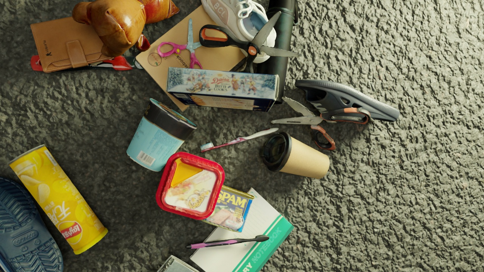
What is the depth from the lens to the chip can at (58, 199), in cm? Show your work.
Edges: (24, 152), (93, 245)
Physical size parallel to the image plane ~ 22.2 cm
Size in pixels = sqrt((93 - 24)**2 + (245 - 152)**2) = 116 px
Focal length ~ 350 px
Depth = focal length * physical size / size in pixels = 350 * 22.2 / 116 = 67.0 cm
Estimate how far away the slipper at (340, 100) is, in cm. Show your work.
Edges: (305, 96), (400, 114)
Physical size parallel to the image plane ~ 22.2 cm
Size in pixels = sqrt((400 - 305)**2 + (114 - 96)**2) = 97 px
Depth = focal length * physical size / size in pixels = 350 * 22.2 / 97 = 80.1 cm
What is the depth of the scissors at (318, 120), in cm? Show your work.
Edges: (283, 99), (370, 113)
Physical size parallel to the image plane ~ 19.6 cm
Size in pixels = sqrt((370 - 283)**2 + (113 - 99)**2) = 88 px
Depth = focal length * physical size / size in pixels = 350 * 19.6 / 88 = 78.0 cm
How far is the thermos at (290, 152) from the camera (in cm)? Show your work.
Edges: (264, 143), (324, 176)
Physical size parallel to the image plane ~ 15.4 cm
Size in pixels = sqrt((324 - 264)**2 + (176 - 143)**2) = 68 px
Depth = focal length * physical size / size in pixels = 350 * 15.4 / 68 = 79.3 cm
